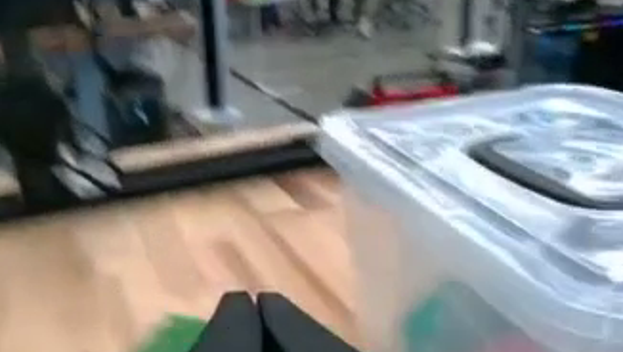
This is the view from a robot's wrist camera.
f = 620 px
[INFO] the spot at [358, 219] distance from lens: 40.5 cm.
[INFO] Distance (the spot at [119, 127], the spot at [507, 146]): 237.0 cm.
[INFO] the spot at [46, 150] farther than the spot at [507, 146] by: 29.7 cm.
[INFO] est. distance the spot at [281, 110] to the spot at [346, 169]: 357.7 cm.
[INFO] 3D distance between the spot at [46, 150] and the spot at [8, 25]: 27.6 cm.
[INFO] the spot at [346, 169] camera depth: 36.8 cm.
